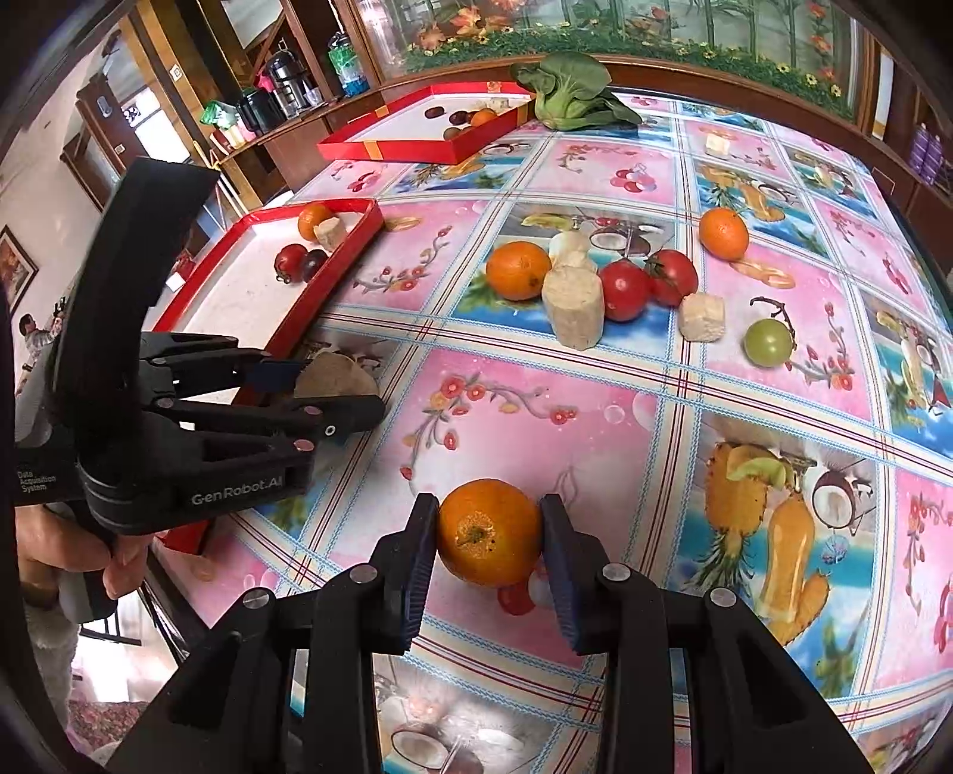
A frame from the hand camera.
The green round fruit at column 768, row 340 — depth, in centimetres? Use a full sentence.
The distance between the lens and the green round fruit at column 768, row 340 is 14.1 centimetres.

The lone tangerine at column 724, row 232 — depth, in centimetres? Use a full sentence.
The distance between the lens and the lone tangerine at column 724, row 232 is 17.3 centimetres.

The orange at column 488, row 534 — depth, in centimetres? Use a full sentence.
The distance between the lens and the orange at column 488, row 534 is 9.8 centimetres.

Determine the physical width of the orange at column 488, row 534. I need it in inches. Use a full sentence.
Side to side, the width of the orange at column 488, row 534 is about 1.2 inches.

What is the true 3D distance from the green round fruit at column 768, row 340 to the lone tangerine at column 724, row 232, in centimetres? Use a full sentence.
Between the green round fruit at column 768, row 340 and the lone tangerine at column 724, row 232, the distance is 8.3 centimetres.

